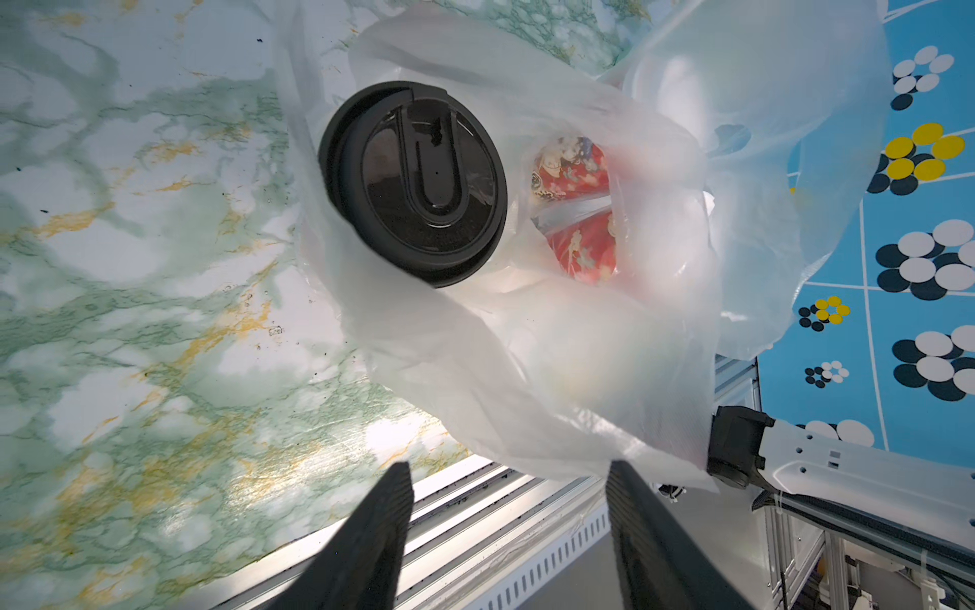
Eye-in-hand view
How far across, left or right, is the black-lidded cup from the jaws, in metres? Roughly is fine. Number only. Use signs: + is left. Answer: 0.04
How far must I push the gripper forward so the fingertips line up with the black-lidded cup, in metres? Roughly is fine. Number only. Answer: 0.09
What up/down adjustment of the end effector, in its own frame, centers it on the black-lidded cup, in metres? Roughly is fine. Number only. Use signs: + is up. Answer: 0.06
